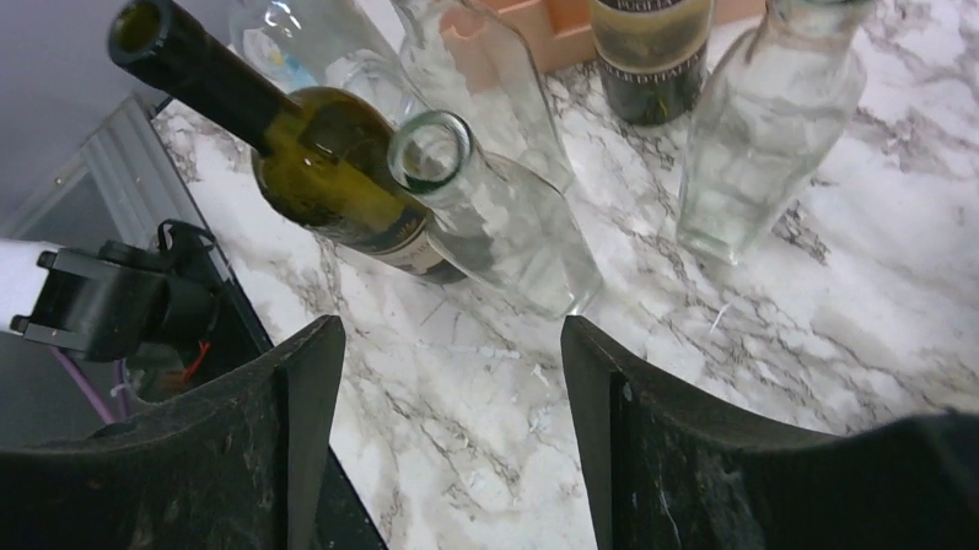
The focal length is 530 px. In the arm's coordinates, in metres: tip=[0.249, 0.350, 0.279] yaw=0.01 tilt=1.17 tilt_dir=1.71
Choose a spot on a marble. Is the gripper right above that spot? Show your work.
Marble: at (829, 335)
Going straight down, the gripper lands at: (575, 378)
Offset right in the image ≈ 0.167 m
Offset up in the image ≈ 0.022 m
Image right, in the arm's axes = (cos(yaw), sin(yaw)) = (cos(0.01), sin(0.01)) = (1.000, 0.010)
Image up, in the arm's axes = (-sin(yaw), cos(yaw)) = (-0.010, 1.000)
Move = offset right × image right + offset up × image up = 0.167 × (1.000, 0.010) + 0.022 × (-0.010, 1.000) = (0.167, 0.024) m
Target = tip + move = (0.249, 0.350) + (0.167, 0.024) = (0.416, 0.374) m
Length of the move = √(0.167² + 0.024²) = 0.169 m
Lined up (within 0.02 m)? 0.169 ≥ 0.02, so no
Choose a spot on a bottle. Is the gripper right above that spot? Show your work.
Bottle: at (316, 135)
Going straight down, the gripper lands at: (575, 378)
Offset right in the image ≈ -0.086 m
Offset up in the image ≈ 0.102 m
Image right, in the arm's axes = (cos(yaw), sin(yaw)) = (cos(0.01), sin(0.01)) = (1.000, 0.010)
Image up, in the arm's axes = (-sin(yaw), cos(yaw)) = (-0.010, 1.000)
Move = offset right × image right + offset up × image up = -0.086 × (1.000, 0.010) + 0.102 × (-0.010, 1.000) = (-0.087, 0.101) m
Target = tip + move = (0.249, 0.350) + (-0.087, 0.101) = (0.162, 0.451) m
Length of the move = √((-0.087)² + 0.101²) = 0.133 m
Lined up (within 0.02 m)? 0.133 ≥ 0.02, so no
